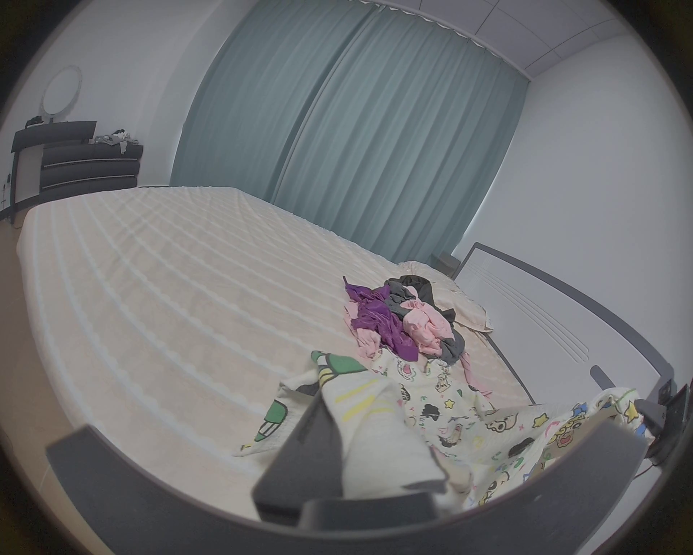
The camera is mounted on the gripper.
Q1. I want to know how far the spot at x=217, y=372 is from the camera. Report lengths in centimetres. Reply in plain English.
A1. The distance between the lens and the spot at x=217, y=372 is 22.4 cm.

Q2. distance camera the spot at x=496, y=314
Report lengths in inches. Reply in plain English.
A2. The range from the camera to the spot at x=496, y=314 is 32.6 in.

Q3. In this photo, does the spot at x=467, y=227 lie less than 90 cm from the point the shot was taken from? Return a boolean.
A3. False

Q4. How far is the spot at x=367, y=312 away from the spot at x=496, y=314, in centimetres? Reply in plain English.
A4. A string stretched from the spot at x=367, y=312 to the spot at x=496, y=314 would measure 83.9 cm.

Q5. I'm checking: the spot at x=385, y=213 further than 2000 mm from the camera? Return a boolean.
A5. False

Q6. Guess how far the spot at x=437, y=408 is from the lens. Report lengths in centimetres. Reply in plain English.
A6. The z-distance from the camera to the spot at x=437, y=408 is 31.5 cm.

